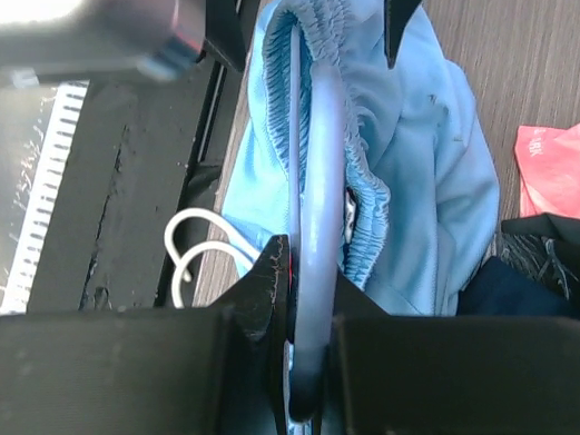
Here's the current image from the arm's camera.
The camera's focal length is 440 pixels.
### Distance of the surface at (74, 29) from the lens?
The camera is 4.5 centimeters from the surface at (74, 29).

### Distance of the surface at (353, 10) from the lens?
The camera is 24.8 centimeters from the surface at (353, 10).

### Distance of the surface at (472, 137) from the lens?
The camera is 29.5 centimeters from the surface at (472, 137).

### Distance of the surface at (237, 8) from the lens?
The camera is 35.6 centimeters from the surface at (237, 8).

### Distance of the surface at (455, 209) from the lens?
The camera is 30.2 centimeters from the surface at (455, 209).

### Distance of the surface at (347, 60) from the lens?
The camera is 26.9 centimeters from the surface at (347, 60).

